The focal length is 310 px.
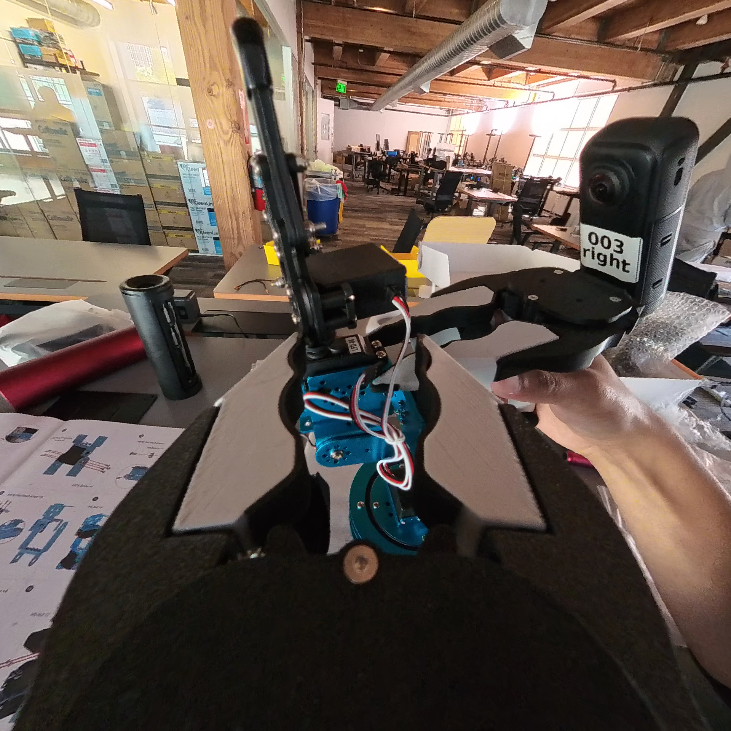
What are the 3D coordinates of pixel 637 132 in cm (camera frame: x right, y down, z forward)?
(12.3, -10.5, 13.8)

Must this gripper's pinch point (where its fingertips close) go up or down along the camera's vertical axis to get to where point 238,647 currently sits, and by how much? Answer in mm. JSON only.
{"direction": "down", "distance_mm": 54}

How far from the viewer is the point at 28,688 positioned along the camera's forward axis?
22.8 cm

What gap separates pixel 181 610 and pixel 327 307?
107 mm

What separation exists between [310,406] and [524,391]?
4.91 inches

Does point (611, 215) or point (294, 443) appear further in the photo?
point (611, 215)

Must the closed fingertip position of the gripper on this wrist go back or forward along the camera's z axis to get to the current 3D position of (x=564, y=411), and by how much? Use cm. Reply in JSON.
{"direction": "forward", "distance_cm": 4.5}

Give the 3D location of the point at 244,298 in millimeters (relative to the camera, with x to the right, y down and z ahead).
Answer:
(-549, -303, 1393)

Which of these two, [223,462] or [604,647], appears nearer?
[604,647]

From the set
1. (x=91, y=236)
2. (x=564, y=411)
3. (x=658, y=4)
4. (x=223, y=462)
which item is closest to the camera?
(x=223, y=462)

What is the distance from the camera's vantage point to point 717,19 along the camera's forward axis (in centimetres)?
430.9

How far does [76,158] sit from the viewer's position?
3.362 meters

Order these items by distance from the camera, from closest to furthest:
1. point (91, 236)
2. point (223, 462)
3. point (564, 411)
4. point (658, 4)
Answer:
point (223, 462), point (564, 411), point (91, 236), point (658, 4)

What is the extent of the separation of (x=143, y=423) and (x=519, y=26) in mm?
4872

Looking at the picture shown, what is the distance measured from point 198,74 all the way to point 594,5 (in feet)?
17.786

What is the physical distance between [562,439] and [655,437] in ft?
0.178

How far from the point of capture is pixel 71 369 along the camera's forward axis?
0.452 metres

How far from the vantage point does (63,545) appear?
0.304 metres

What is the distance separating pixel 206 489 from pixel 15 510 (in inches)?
17.19

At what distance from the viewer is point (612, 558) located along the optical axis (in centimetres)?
5.6

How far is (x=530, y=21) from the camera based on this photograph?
312.9 centimetres

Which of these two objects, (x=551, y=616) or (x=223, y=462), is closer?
(x=551, y=616)

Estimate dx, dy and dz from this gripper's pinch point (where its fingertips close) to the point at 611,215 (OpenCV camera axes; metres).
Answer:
(0.131, -0.066, 0.011)

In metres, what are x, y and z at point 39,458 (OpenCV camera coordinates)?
(-0.392, 0.112, 0.369)

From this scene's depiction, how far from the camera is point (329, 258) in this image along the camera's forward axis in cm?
14.6

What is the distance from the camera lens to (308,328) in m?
0.134

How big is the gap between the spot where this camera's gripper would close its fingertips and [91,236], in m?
2.873
